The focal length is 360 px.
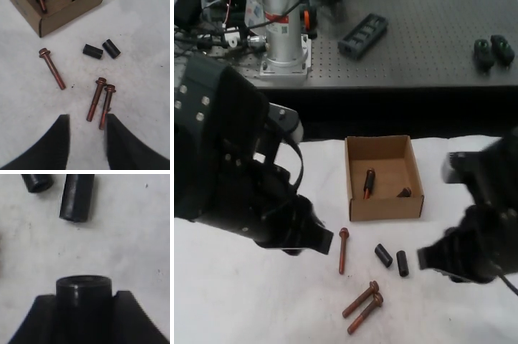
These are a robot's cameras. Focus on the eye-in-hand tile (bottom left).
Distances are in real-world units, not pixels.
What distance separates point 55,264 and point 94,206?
43mm

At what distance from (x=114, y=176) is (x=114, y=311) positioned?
0.136 meters

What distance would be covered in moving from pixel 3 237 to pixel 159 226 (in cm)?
9.8

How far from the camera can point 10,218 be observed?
232 millimetres

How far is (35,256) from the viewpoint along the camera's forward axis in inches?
9.02

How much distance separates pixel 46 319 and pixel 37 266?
13.0cm

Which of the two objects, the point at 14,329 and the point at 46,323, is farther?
the point at 14,329

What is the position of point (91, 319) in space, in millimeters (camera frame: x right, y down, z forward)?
(2, 17, 106)

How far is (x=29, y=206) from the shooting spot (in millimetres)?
230

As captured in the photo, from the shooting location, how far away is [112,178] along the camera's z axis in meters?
0.224

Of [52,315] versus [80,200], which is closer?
[52,315]

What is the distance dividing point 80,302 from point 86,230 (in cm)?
12.4

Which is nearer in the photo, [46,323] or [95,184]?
[46,323]

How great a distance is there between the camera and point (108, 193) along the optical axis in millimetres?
224

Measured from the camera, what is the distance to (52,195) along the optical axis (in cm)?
22.9

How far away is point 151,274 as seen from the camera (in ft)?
0.721

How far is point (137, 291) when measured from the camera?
0.220 metres

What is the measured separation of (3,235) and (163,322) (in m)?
0.111

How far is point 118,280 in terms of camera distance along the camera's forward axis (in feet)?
0.729

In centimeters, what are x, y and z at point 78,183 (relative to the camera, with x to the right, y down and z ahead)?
(-0.4, -4.5, 21.3)

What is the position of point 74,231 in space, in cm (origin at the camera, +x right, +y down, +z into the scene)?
(-0.6, -1.7, 22.6)
